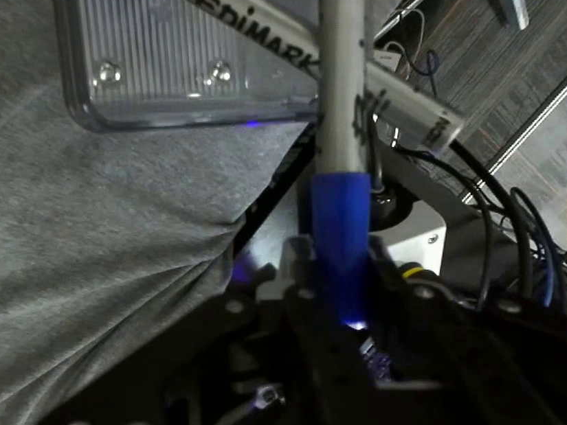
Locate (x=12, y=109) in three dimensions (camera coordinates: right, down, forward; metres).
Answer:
(-0.132, -0.050, 0.237)

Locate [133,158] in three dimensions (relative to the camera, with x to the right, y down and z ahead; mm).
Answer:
(-84, -30, 279)

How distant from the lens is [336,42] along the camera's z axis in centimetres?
14.4

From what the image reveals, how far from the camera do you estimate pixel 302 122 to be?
0.314 meters

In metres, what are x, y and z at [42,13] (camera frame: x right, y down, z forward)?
(-0.109, -0.090, 0.222)

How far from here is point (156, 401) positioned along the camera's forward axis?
0.284 ft

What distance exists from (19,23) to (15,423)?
0.273 m

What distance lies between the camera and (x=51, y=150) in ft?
0.841

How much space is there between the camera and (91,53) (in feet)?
0.763

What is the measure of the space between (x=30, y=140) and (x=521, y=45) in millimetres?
1887

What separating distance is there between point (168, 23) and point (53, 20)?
0.053 metres

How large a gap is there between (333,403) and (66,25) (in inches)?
8.41

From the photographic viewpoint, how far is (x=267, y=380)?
12.4 cm

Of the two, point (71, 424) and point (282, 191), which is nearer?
point (71, 424)

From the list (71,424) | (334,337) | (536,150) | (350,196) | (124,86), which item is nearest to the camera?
(71,424)

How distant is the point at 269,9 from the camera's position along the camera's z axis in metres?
0.161

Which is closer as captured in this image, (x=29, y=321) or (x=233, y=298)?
(x=233, y=298)

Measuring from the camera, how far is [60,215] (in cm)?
27.7

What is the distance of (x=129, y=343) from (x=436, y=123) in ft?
0.879

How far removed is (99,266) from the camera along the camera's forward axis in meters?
0.305

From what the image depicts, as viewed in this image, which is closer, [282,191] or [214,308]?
[214,308]

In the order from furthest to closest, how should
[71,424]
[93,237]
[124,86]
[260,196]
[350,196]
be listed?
1. [260,196]
2. [93,237]
3. [124,86]
4. [350,196]
5. [71,424]

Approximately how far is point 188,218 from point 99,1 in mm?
138
